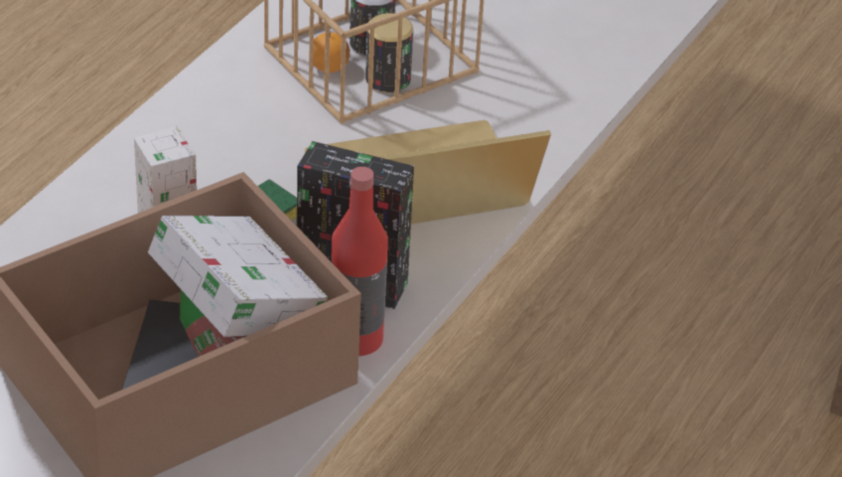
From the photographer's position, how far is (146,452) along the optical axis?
2.88 meters

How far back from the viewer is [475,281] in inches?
128.03

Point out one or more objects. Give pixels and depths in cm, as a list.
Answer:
- box (232, 272): 292.5 cm

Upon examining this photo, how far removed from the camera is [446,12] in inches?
142.62

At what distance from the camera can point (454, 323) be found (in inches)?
166.29

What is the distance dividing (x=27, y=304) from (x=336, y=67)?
773 millimetres

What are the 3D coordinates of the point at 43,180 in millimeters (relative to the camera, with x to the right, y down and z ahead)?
(-768, -118, 4488)

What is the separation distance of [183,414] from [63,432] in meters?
0.17

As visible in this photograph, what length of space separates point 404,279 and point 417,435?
858 mm

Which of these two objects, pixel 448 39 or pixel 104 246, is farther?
pixel 448 39

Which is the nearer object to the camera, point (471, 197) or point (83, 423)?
point (83, 423)

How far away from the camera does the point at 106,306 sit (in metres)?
3.11

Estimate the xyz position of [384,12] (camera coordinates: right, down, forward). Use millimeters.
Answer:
(-59, -366, 3575)

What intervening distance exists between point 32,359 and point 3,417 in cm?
11.7

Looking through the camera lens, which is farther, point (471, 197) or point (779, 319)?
point (779, 319)

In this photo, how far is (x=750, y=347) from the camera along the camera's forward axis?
4210mm

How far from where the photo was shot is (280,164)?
3.41 m

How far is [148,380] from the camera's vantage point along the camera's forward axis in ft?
9.22
